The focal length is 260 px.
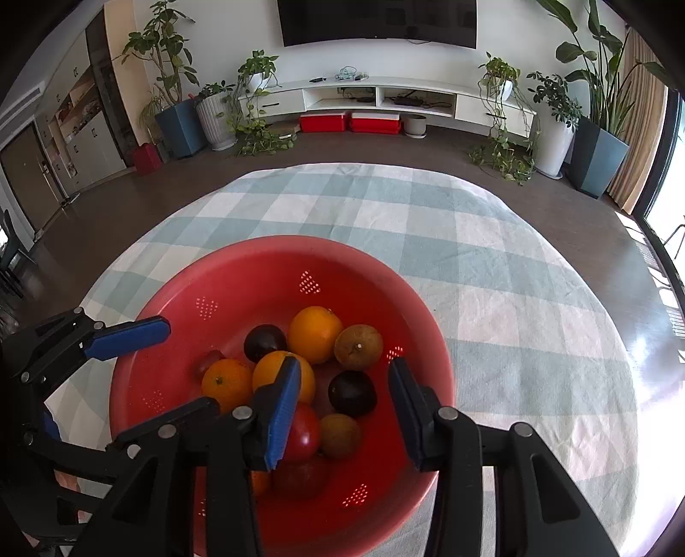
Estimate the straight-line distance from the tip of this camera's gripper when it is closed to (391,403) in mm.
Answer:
32

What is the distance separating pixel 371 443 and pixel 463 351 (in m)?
0.091

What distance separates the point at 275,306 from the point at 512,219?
0.273 metres

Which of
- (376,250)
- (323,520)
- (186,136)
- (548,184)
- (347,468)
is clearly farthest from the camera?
(186,136)

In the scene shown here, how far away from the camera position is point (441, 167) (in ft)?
4.083

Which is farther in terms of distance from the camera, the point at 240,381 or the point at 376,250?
the point at 376,250

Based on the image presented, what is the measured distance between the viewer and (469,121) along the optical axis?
118.0 cm

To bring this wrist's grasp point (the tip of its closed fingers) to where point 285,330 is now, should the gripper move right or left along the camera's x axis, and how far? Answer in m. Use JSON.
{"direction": "left", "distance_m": 0.041}

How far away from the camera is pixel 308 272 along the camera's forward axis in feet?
0.544

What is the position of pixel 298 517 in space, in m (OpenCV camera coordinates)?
(-0.022, 0.109, 0.095)

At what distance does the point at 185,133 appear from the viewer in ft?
5.135

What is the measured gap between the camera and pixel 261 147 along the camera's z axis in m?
1.539

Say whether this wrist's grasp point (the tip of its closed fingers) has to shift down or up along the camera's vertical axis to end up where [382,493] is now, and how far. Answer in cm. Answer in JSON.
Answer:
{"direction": "down", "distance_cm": 4.4}

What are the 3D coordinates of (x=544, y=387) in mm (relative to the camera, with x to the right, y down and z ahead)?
(145, 65, 140)

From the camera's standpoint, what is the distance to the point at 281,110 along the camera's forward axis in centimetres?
143.1

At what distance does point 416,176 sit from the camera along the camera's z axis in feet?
0.999

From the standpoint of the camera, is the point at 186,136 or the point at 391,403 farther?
the point at 186,136

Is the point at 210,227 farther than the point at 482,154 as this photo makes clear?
No

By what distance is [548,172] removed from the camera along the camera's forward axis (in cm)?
119.5

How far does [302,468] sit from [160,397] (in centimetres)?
9.9

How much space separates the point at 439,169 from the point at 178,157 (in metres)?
2.226

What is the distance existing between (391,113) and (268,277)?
1.789 m

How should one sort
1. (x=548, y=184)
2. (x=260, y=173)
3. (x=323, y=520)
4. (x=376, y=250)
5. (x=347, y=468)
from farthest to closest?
(x=548, y=184), (x=260, y=173), (x=376, y=250), (x=347, y=468), (x=323, y=520)

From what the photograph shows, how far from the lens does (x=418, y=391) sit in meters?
0.083

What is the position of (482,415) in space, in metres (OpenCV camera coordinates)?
(0.088, 0.075, 0.138)

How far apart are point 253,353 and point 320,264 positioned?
7.0 cm

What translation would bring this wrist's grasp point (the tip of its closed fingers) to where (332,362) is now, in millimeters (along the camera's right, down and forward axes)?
(-8, 4, 32)
